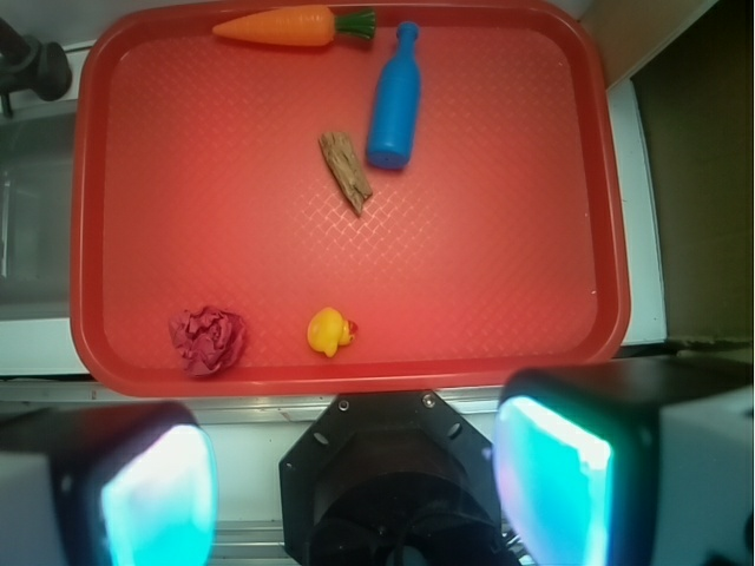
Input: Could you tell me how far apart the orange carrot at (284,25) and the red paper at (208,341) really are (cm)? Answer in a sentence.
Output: Going straight from the orange carrot at (284,25) to the red paper at (208,341) covers 22.3 centimetres.
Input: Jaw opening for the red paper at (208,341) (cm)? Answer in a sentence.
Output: The width of the red paper at (208,341) is 4.5 centimetres.
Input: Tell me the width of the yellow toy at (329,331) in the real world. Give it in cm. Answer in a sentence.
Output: The estimated width of the yellow toy at (329,331) is 2.9 centimetres.
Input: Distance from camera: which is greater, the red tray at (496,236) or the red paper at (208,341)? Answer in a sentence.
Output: Between the red tray at (496,236) and the red paper at (208,341), the one lying at greater depth is the red tray.
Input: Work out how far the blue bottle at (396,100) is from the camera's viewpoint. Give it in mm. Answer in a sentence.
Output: From the lens, the blue bottle at (396,100) is about 255 millimetres away.
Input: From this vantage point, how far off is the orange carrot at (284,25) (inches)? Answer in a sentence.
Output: The orange carrot at (284,25) is at a depth of 10.4 inches.
